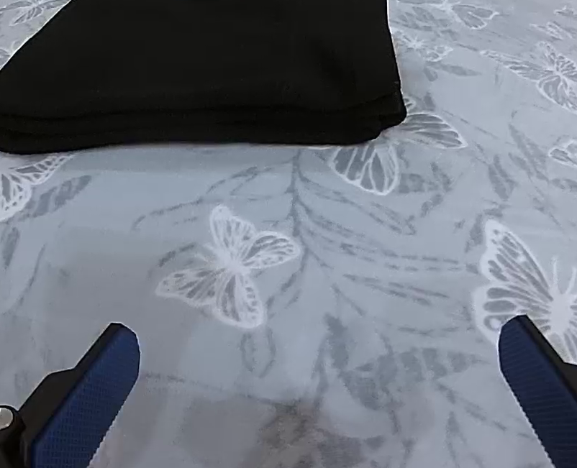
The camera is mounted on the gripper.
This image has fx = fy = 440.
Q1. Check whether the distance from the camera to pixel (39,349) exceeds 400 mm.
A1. no

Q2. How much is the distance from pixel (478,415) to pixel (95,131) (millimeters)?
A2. My estimate is 280 mm.

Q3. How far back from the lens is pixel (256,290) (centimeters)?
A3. 21.5 cm.

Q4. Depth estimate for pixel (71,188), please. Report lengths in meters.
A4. I'd estimate 0.258 m.

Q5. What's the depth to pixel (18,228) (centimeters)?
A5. I'd say 23.5 cm.

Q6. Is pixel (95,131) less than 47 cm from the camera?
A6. yes

